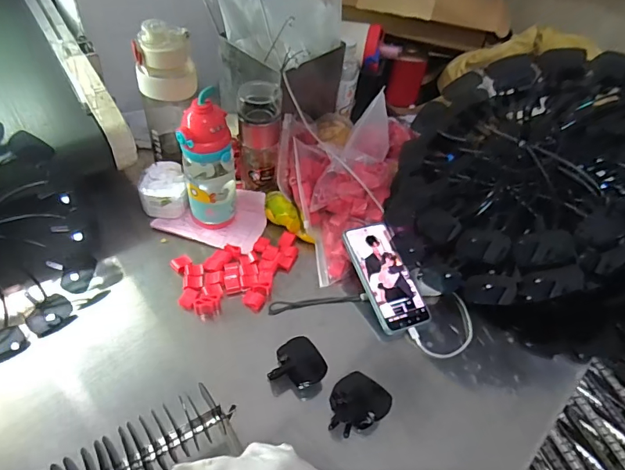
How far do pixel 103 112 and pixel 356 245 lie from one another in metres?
0.430

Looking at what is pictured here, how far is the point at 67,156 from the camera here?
0.635 metres

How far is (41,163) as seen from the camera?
610 mm

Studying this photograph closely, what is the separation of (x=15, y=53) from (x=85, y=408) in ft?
1.872

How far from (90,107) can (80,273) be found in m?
0.259

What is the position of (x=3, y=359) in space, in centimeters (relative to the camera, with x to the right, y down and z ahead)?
(-41.0, 16.5, 55.3)

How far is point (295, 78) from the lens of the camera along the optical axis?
82.6 cm

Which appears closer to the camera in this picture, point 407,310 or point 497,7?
point 407,310

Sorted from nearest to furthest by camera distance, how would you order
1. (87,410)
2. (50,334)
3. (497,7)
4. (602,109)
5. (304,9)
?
(87,410)
(50,334)
(602,109)
(304,9)
(497,7)

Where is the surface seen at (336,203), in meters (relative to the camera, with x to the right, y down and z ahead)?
(0.036, -0.047, 0.692)

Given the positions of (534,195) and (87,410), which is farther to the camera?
(534,195)

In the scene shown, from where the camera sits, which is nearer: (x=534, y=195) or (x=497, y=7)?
(x=534, y=195)

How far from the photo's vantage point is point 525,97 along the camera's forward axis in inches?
27.17

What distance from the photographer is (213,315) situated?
60.9cm

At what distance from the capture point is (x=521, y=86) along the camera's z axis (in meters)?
0.695

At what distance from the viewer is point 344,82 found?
0.820 metres

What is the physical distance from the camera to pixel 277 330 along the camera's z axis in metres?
0.627

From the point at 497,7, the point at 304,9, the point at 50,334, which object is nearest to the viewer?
the point at 50,334

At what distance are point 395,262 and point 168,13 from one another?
641 millimetres

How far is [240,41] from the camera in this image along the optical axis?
2.309 feet

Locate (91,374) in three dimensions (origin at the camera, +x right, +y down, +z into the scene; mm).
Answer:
(-281, 177, 536)

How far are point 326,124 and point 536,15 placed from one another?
1.302 m

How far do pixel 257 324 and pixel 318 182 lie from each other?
237mm
